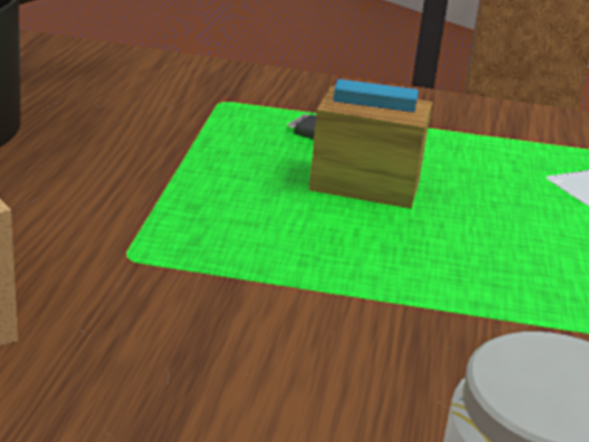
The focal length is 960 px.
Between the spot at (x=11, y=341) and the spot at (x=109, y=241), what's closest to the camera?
The spot at (x=11, y=341).

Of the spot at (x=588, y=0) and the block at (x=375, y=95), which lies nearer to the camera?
The block at (x=375, y=95).

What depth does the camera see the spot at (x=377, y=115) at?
About 0.730 metres.

